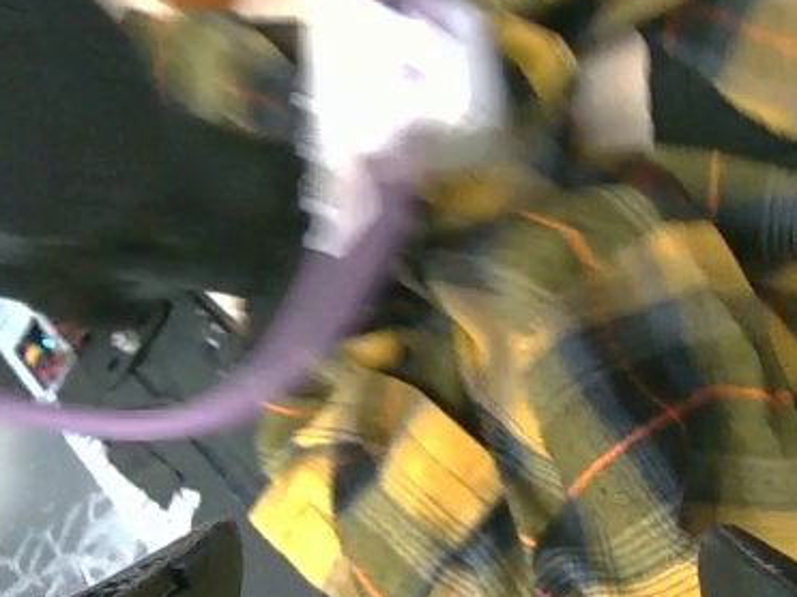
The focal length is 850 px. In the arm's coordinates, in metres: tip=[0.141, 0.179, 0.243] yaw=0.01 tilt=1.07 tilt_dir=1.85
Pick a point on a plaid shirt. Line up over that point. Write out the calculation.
Plaid shirt: at (630, 353)
Spot straight below the gripper: (641, 523)
Error right in the image ≈ -0.003 m
Error up in the image ≈ 0.052 m
Image right, in the arm's axes = (cos(yaw), sin(yaw)) = (cos(0.01), sin(0.01)) = (1.000, 0.010)
Image up, in the arm's axes = (-sin(yaw), cos(yaw)) = (-0.010, 1.000)
Move = error right * image right + error up * image up = -0.003 * (1.000, 0.010) + 0.052 * (-0.010, 1.000) = (-0.004, 0.052) m
New position = tip + move = (0.141, 0.179) + (-0.004, 0.052) = (0.137, 0.231) m
Length of the move = sqrt((-0.004)^2 + 0.052^2) = 0.052 m
Already lined up (within 0.02 m)? 0.052 >= 0.02, so no
